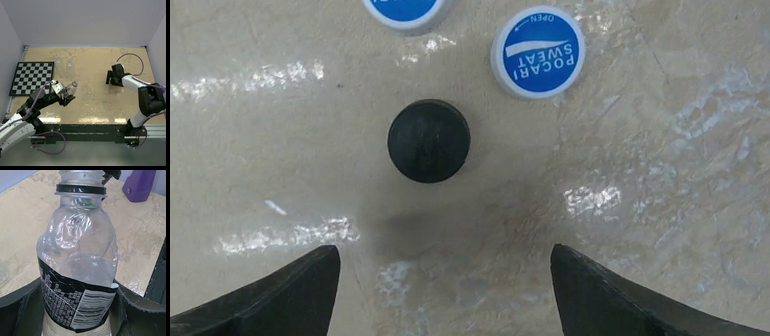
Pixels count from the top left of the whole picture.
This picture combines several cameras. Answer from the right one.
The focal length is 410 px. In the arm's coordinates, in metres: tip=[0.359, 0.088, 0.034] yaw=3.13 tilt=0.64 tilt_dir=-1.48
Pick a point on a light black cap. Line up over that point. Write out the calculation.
Light black cap: at (429, 141)
Going straight down, the gripper lands at: (448, 236)
Gap right in the image ≈ -0.005 m
Gap up in the image ≈ 0.040 m
Image right, in the arm's axes = (cos(yaw), sin(yaw)) = (cos(3.13), sin(3.13)) = (-1.000, 0.012)
Image up, in the arm's axes = (-sin(yaw), cos(yaw)) = (-0.012, -1.000)
Move = gap right × image right + gap up × image up = -0.005 × (-1.000, 0.012) + 0.040 × (-0.012, -1.000) = (0.005, -0.040) m
Goal = tip + move = (0.359, 0.088) + (0.005, -0.040) = (0.364, 0.048) m
Length of the move = √(0.005² + (-0.040)²) = 0.040 m
Lined up already (within 0.02 m)? 0.040 ≥ 0.02, so no
